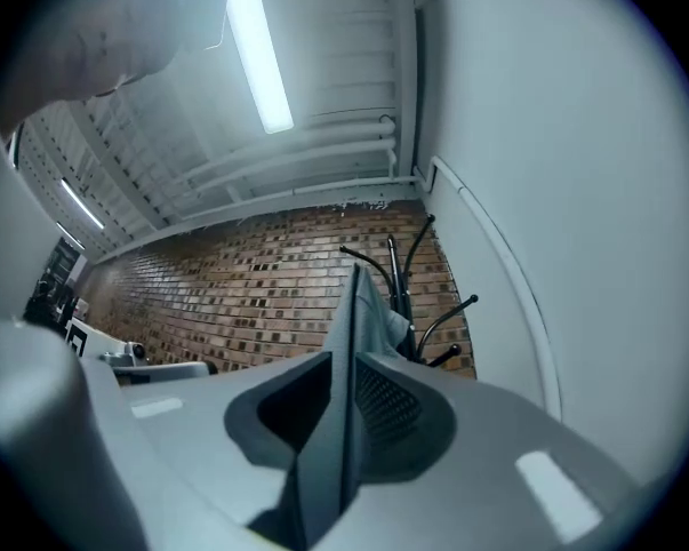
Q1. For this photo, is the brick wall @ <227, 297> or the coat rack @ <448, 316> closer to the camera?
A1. Weighing the brick wall @ <227, 297> against the coat rack @ <448, 316> for camera distance, the nearer is the coat rack.

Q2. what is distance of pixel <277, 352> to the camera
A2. By my estimate, pixel <277, 352> is 75.4 cm from the camera.

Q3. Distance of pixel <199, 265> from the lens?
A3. In camera coordinates, pixel <199, 265> has a depth of 115.5 cm.

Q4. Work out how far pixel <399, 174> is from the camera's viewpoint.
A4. The camera is separated from pixel <399, 174> by 126.9 cm.

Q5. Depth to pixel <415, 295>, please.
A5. The camera is separated from pixel <415, 295> by 81.4 cm.

